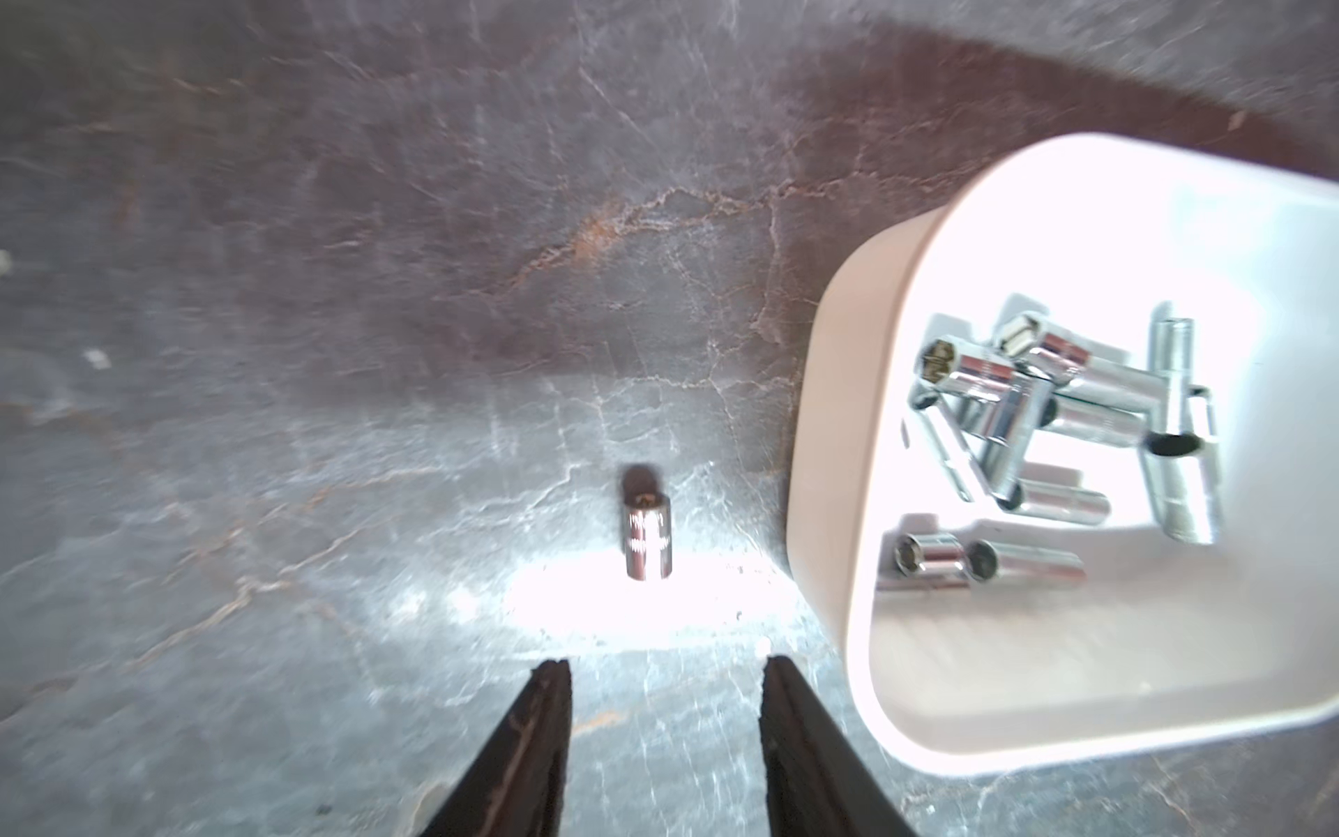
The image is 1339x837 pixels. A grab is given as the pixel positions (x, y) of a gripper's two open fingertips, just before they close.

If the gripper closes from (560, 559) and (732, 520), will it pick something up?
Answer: No

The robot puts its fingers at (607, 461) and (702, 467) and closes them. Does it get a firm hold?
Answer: No

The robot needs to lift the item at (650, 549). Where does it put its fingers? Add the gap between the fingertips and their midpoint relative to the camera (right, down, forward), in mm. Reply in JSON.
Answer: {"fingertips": [[596, 541], [698, 529]], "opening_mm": 38, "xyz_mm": [-6, 41, 173]}

